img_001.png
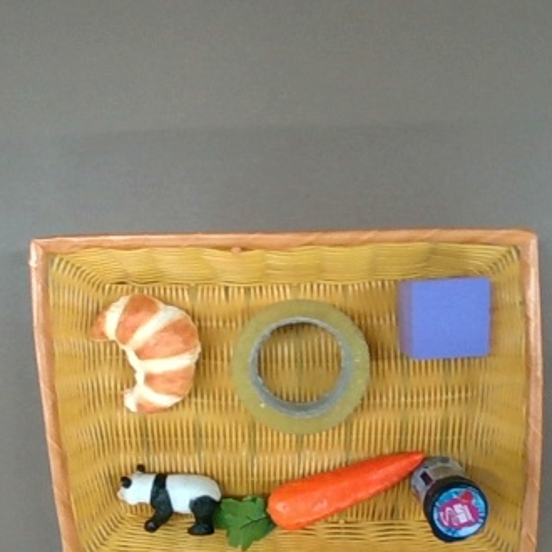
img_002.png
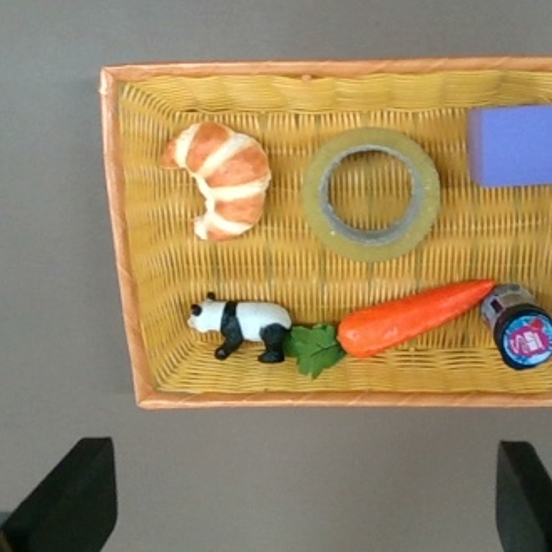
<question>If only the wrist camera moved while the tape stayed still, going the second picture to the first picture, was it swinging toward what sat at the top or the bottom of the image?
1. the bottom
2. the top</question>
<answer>2. the top</answer>
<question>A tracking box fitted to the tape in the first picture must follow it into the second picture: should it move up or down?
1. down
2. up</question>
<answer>2. up</answer>
